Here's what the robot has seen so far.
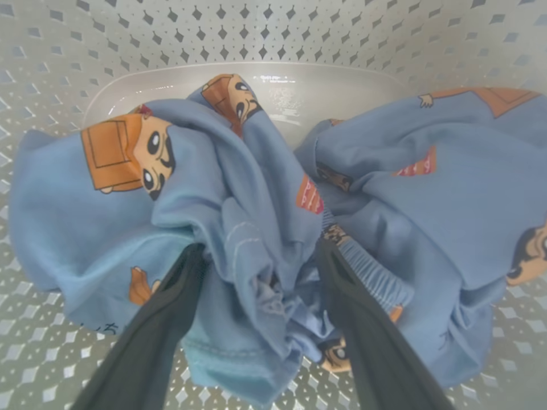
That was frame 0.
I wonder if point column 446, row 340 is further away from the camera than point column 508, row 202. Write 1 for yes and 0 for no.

1

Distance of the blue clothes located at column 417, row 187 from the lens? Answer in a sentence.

I'd say 0.104 metres.

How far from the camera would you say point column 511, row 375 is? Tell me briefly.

Somewhere near 0.129 metres.

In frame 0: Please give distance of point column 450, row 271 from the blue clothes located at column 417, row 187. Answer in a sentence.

They're about 0.032 metres apart.

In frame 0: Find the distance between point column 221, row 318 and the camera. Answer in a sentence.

It's 0.087 metres away.

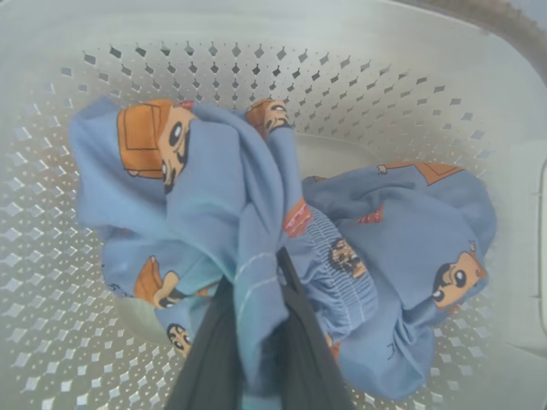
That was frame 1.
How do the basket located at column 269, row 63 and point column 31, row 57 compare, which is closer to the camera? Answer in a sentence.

It's point column 31, row 57.

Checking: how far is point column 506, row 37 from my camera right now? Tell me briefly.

Close to 0.123 metres.

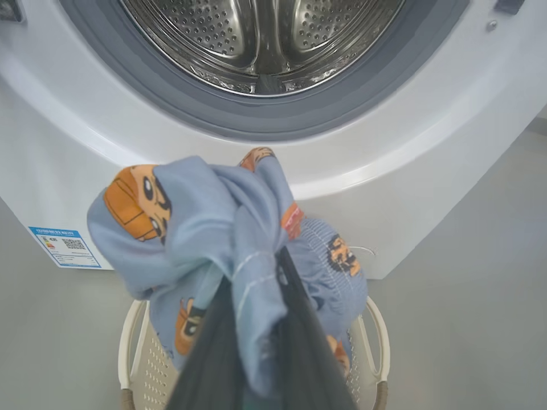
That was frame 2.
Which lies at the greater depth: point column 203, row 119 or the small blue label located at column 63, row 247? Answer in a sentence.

The farther one is the small blue label located at column 63, row 247.

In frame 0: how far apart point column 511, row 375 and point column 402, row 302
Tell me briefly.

About 0.082 metres apart.

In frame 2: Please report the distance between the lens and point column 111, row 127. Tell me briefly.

Approximately 0.273 metres.

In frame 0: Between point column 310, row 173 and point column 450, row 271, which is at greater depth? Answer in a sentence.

That would be point column 310, row 173.

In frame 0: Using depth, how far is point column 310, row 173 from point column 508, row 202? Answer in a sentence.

I'd say 0.086 metres.

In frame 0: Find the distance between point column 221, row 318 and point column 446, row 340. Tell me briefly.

Roughly 0.093 metres.

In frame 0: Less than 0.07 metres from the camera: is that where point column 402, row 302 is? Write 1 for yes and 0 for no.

0

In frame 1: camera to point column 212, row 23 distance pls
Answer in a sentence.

It's 0.128 metres away.

